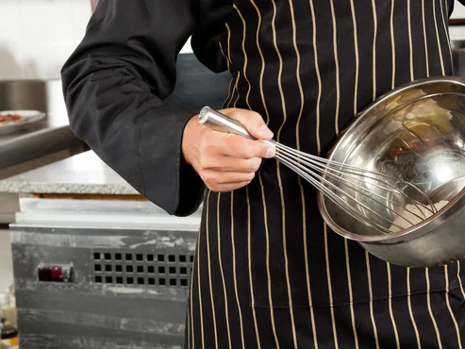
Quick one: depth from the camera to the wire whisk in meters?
It's roughly 1.35 m from the lens.
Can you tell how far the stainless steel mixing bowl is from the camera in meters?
Maybe 1.36 m.
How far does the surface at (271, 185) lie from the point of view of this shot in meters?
That's 1.42 m.
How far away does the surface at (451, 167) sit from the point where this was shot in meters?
I'd say 1.35 m.
